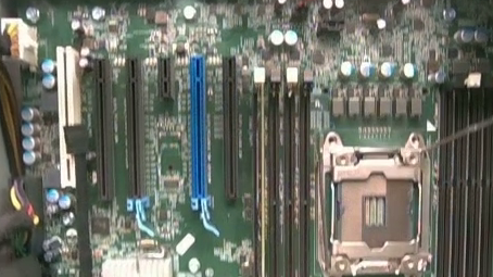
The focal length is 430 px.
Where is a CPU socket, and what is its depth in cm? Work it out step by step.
Position in the image: (373, 199)
Endpoints: (374, 148), (374, 275)
Size in pixels = 275 − 148 = 127 px
True size ≈ 8.6 cm
Depth = focal length × true size / size in pixels = 430 × 8.6 / 127 = 29.1 cm
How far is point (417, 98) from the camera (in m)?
0.286
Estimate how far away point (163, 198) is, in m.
0.286
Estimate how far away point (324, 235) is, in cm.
28.4
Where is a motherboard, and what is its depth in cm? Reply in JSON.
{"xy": [274, 164], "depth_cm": 28.5}
